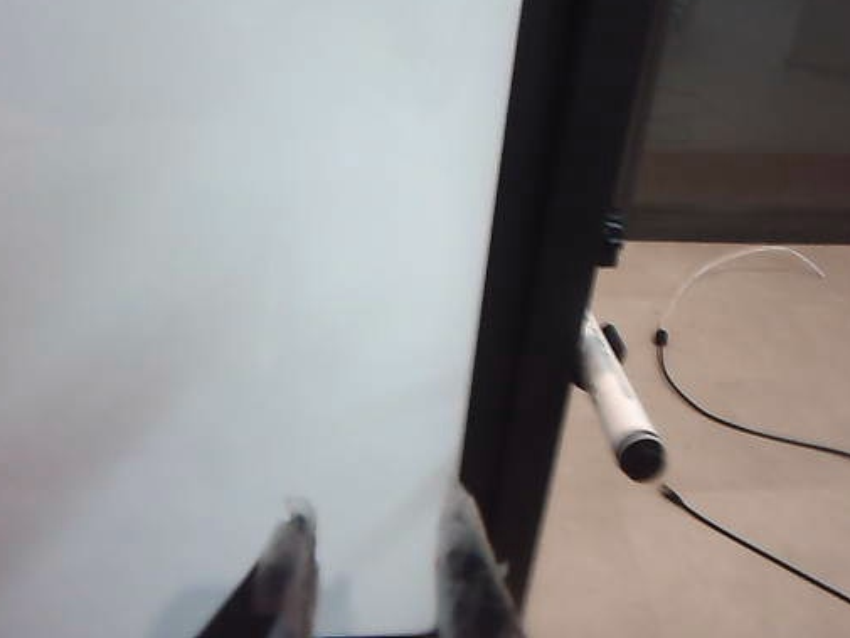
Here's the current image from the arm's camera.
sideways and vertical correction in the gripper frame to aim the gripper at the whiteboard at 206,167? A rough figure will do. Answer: Left: 7cm; down: 3cm
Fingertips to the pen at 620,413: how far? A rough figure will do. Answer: 17cm
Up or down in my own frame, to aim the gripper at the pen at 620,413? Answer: Down
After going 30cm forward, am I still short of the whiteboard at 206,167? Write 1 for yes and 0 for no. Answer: 0
